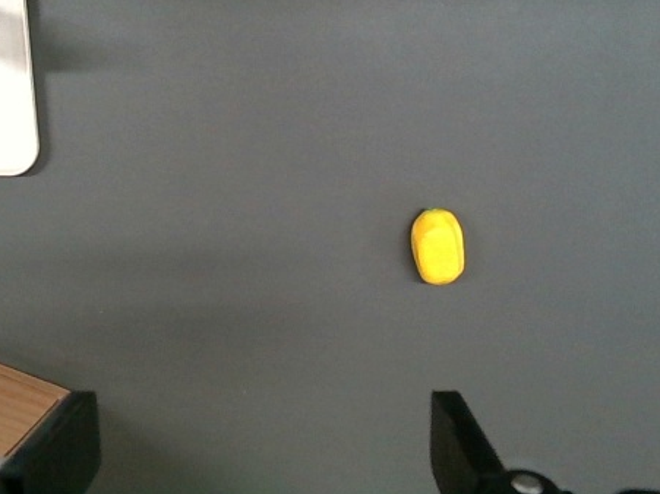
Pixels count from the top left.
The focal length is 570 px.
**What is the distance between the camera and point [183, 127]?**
I'd say 57.8 centimetres.

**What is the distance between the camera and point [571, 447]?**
I'd say 68.3 centimetres.

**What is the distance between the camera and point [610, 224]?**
I'd say 60.8 centimetres.

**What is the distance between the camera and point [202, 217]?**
I'd say 60.5 centimetres.

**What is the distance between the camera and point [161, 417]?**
I'd say 67.3 centimetres.

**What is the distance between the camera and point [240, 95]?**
I'd say 56.9 centimetres.

